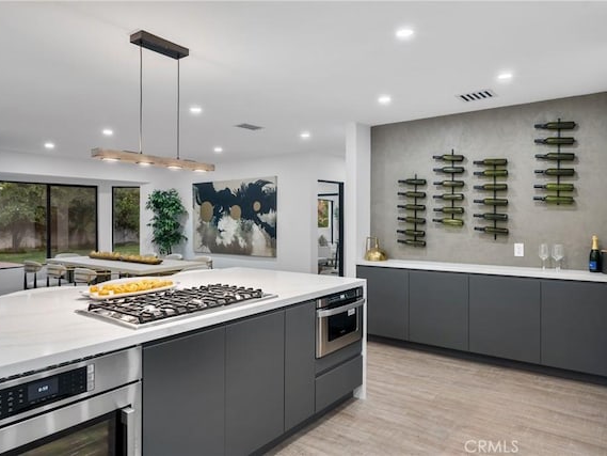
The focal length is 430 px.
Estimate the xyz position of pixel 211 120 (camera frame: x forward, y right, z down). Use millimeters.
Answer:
(5181, -1107, -1300)

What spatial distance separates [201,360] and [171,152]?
6271 mm

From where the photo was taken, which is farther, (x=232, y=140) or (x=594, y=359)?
(x=232, y=140)

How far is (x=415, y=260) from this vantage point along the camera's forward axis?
502 centimetres

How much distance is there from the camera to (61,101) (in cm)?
437

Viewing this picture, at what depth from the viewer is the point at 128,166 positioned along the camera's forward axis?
9.25m

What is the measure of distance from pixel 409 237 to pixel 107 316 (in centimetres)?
375

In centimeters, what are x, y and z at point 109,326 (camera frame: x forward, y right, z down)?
(187, -84, 43)

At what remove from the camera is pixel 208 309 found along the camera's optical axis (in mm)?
2164

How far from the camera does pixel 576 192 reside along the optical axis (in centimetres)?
401

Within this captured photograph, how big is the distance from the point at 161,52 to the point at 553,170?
361 cm

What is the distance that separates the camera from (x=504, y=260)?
443cm

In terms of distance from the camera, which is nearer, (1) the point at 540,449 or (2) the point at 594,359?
(1) the point at 540,449

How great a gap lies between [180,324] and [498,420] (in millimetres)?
2375

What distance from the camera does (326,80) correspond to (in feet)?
11.9

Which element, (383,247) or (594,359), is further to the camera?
(383,247)

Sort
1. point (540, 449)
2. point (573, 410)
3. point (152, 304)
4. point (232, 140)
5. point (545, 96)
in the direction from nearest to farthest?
point (152, 304) → point (540, 449) → point (573, 410) → point (545, 96) → point (232, 140)

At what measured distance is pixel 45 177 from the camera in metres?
8.39

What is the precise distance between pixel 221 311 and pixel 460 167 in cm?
347

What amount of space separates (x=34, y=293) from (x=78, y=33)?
5.45ft

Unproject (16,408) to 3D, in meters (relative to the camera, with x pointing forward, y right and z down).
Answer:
(1.41, -0.94, 0.59)

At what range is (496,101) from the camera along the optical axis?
4209 mm

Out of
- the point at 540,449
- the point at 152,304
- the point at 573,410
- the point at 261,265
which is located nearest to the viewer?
the point at 152,304
